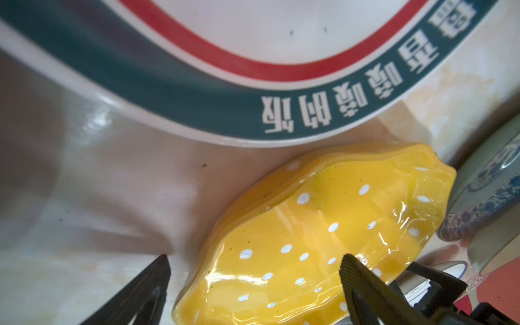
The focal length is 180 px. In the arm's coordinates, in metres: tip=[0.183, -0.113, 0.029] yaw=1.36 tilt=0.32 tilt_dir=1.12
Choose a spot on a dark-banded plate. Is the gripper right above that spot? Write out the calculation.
Dark-banded plate: at (196, 93)
Spot straight below the gripper: (248, 243)
Error right in the picture ≈ -0.016 m
Error up in the picture ≈ 0.079 m
Picture right, in the arm's axes = (cos(yaw), sin(yaw)) = (cos(1.36), sin(1.36)) = (0.209, 0.978)
Picture up, in the arm's axes = (-sin(yaw), cos(yaw)) = (-0.978, 0.209)
Move = error right · picture right + error up · picture up = -0.016 · (0.209, 0.978) + 0.079 · (-0.978, 0.209) = (-0.081, 0.001) m
Target = tip + move = (0.183, -0.113) + (-0.081, 0.001) = (0.102, -0.112) m
Length of the move = √((-0.081)² + 0.001²) = 0.081 m
Lined up (within 0.02 m)? 0.081 ≥ 0.02, so no
